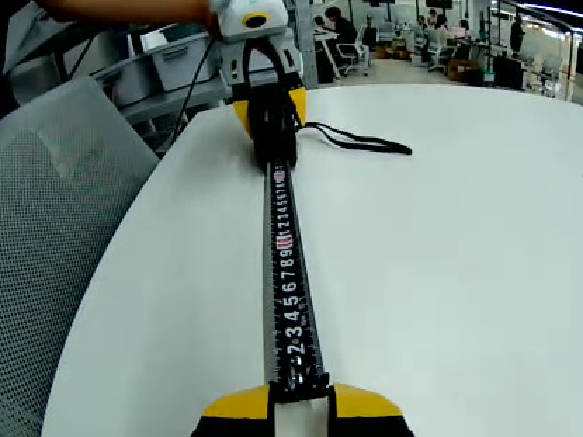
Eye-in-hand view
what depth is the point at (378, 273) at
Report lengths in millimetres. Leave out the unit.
186

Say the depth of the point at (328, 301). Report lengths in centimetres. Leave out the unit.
17.4

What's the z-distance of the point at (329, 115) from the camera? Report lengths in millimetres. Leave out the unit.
450

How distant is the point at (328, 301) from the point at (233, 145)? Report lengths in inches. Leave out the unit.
11.6

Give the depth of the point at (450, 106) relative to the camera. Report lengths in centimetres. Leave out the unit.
46.1

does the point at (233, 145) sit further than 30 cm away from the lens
yes

